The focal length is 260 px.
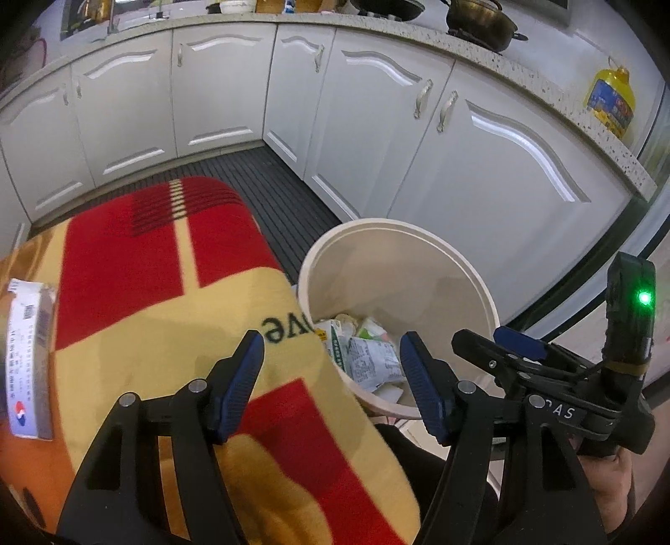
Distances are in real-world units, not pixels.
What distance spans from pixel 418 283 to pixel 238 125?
1.176 meters

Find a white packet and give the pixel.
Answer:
(29, 348)

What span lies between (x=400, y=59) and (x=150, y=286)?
68.1 cm

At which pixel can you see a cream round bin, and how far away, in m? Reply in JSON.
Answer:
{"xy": [473, 273], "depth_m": 0.332}

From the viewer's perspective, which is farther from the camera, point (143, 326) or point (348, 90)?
point (348, 90)

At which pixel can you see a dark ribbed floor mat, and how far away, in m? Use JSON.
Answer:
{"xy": [268, 189], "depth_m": 1.040}

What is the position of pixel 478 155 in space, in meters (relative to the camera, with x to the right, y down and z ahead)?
(0.304, -0.245, 0.429)

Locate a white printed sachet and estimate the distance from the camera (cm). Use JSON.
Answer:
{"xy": [373, 361], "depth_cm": 39.4}

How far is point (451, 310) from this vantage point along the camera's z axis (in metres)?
0.375

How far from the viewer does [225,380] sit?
7.9 centimetres

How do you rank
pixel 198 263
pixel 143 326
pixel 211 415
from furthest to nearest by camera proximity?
pixel 198 263
pixel 143 326
pixel 211 415

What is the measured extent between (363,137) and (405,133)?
0.160 meters

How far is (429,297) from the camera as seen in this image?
16.11 inches

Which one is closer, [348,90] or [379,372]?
[379,372]

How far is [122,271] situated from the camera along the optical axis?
15.2 centimetres

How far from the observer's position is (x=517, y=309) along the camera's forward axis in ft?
1.546

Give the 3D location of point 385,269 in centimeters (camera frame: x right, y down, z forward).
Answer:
(8.8, -0.8, 41.3)

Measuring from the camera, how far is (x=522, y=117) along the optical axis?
311 mm

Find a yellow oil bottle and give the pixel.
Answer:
(612, 101)

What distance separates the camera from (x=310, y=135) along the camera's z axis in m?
0.884

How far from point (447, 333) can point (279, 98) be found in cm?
113.0

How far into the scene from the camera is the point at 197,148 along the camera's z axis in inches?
40.56
